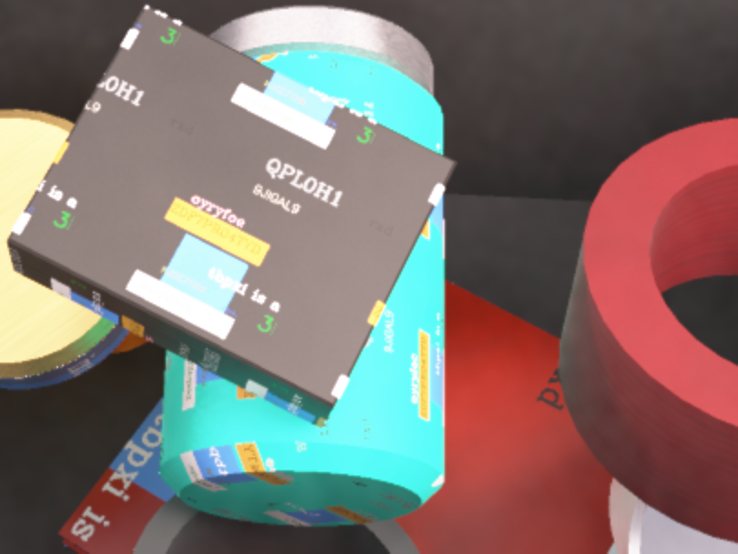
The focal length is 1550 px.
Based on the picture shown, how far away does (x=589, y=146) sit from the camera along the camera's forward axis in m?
0.57

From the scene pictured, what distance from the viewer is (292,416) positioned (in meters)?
0.39

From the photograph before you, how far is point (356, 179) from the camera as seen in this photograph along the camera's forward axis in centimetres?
38.4

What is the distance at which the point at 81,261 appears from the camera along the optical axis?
36.7 cm

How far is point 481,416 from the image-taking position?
0.54 m

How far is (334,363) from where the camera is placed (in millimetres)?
370

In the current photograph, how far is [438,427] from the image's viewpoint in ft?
1.38

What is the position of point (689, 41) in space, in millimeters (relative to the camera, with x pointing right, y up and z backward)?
(106, 78, -518)

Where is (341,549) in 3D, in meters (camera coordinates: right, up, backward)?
(-0.009, -0.085, -0.482)

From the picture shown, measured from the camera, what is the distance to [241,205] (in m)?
0.38

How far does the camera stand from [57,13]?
1.721 ft
